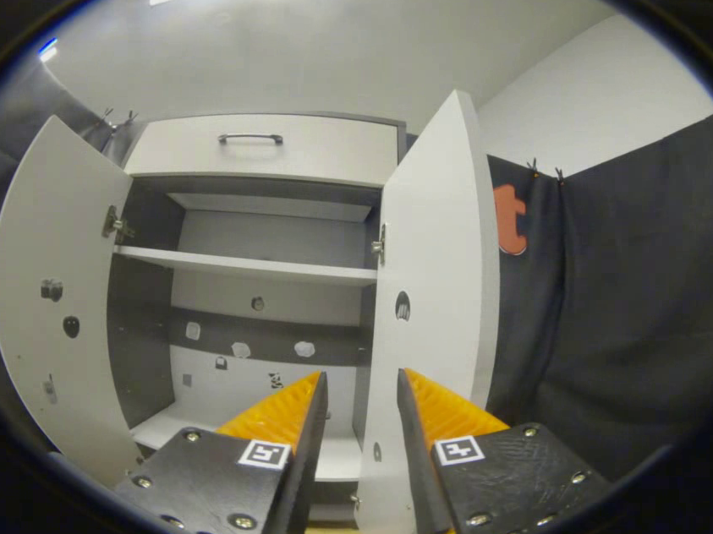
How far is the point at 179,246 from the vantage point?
0.612 m

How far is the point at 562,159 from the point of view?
982 mm

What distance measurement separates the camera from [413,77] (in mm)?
1522

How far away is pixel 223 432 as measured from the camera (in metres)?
0.077

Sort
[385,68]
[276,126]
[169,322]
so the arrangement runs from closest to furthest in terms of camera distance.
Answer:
[276,126], [169,322], [385,68]

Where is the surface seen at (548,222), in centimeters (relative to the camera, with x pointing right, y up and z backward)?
(72.2, 18.3, -82.7)

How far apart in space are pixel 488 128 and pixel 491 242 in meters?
2.165

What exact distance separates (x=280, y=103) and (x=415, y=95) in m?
1.095

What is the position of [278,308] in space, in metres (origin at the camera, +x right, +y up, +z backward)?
(-0.189, -0.116, -0.634)

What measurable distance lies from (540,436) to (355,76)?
7.223 feet

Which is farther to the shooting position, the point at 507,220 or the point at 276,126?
the point at 507,220

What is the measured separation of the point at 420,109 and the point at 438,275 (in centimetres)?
234.4

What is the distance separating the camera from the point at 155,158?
358 mm

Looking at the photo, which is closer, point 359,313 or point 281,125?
point 281,125

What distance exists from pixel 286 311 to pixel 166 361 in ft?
1.226

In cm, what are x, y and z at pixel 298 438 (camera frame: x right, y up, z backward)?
(-2.2, -7.3, -8.1)

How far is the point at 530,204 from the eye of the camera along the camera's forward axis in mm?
840

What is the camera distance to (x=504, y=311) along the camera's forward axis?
0.754m

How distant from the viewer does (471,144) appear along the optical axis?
16.2 cm

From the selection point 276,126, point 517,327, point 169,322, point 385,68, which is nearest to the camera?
point 276,126

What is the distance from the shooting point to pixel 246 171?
38.3cm

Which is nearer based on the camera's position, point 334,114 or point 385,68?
point 334,114

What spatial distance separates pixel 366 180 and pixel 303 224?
31.4 cm
